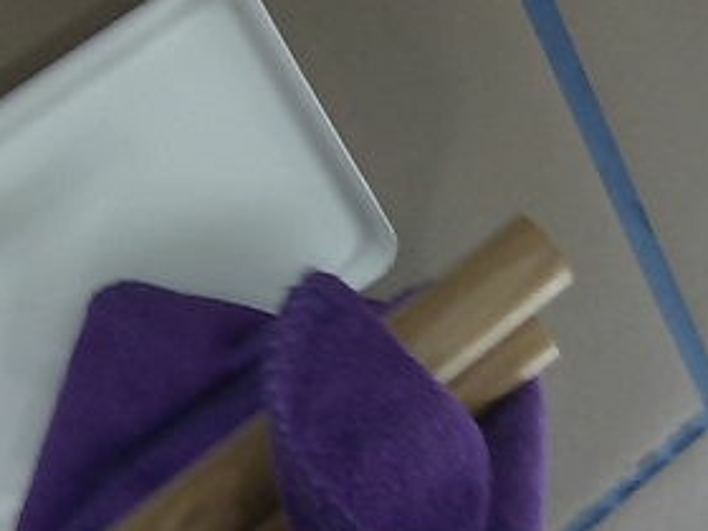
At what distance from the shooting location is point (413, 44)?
34.1 cm

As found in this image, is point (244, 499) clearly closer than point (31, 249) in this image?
Yes

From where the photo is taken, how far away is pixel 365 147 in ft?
1.143

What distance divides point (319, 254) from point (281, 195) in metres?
0.024

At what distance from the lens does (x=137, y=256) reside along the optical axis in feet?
1.079

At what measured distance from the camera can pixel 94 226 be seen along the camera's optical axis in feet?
1.048

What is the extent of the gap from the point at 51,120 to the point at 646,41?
0.630ft

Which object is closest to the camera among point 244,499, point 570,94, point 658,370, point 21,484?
point 244,499

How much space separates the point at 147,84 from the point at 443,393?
0.149m

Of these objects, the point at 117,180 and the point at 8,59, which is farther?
the point at 117,180

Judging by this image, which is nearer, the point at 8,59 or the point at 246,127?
the point at 8,59

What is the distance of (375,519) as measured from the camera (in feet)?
0.566

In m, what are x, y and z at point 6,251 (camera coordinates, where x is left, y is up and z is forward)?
(0.091, 0.004, 0.311)

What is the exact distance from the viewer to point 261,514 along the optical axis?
181mm

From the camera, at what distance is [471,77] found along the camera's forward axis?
35.4 cm

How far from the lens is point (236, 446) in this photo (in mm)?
189

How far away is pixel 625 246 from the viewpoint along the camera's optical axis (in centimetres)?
41.0

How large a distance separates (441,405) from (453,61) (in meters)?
0.178

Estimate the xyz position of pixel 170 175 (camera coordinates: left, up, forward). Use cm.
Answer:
(5.0, 2.5, 32.3)

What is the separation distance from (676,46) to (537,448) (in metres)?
0.212

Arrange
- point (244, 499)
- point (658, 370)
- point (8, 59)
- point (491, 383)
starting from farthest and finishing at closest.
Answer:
point (658, 370), point (8, 59), point (491, 383), point (244, 499)

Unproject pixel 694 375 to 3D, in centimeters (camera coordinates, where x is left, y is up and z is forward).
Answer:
(-12.9, -4.1, 45.1)

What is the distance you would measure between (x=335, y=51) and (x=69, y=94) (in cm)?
7.6
